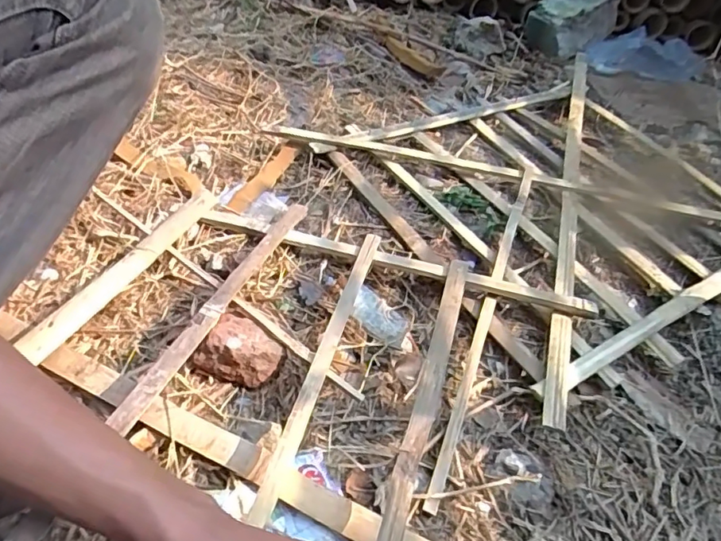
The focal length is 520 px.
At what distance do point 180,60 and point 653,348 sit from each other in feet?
2.679

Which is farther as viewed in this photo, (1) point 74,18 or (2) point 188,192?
(2) point 188,192

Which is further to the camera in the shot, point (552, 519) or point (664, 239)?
point (664, 239)

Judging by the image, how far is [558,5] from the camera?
1.075 m

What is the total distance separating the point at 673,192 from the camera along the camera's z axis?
0.792 metres

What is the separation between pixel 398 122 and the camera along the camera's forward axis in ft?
2.706

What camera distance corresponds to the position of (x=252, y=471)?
0.427 meters

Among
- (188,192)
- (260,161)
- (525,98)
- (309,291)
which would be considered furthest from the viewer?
(525,98)

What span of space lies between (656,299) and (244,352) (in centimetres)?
51.0

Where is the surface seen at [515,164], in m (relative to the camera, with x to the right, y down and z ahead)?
(0.232, -0.159, 0.784)

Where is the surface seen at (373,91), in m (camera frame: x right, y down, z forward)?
(0.023, -0.325, 0.948)

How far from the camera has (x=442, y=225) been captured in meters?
0.676

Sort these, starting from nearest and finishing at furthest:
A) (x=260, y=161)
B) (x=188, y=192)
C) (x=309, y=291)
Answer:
1. (x=309, y=291)
2. (x=188, y=192)
3. (x=260, y=161)

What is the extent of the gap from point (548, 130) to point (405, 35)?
1.183 ft

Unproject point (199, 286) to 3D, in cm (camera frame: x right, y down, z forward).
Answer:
(-17.7, 1.7, 57.0)

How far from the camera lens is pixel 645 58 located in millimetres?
1062

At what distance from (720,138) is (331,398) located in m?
0.882

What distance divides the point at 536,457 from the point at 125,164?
59.0cm

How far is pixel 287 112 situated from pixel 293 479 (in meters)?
0.602

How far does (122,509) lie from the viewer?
0.295 m

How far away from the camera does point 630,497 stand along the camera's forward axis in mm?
484

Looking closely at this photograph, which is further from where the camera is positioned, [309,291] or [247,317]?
[309,291]

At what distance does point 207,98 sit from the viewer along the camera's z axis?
32.31 inches
